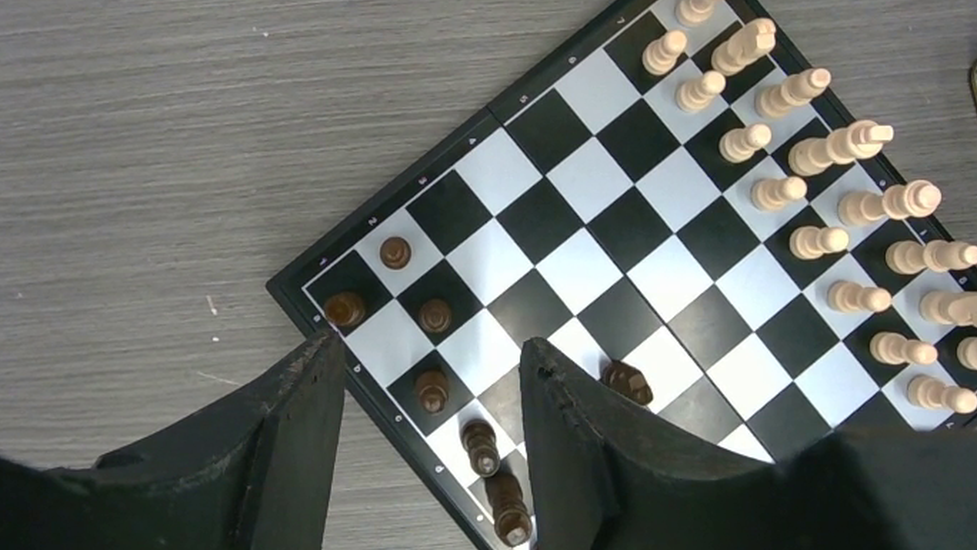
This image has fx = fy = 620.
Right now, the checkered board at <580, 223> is 0.18 metres from the gripper tips.
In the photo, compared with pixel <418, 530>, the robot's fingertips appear higher.
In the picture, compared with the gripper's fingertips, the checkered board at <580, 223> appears higher.
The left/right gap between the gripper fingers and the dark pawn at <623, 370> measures 0.09 metres to the right.
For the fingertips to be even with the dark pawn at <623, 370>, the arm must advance 0.07 metres.
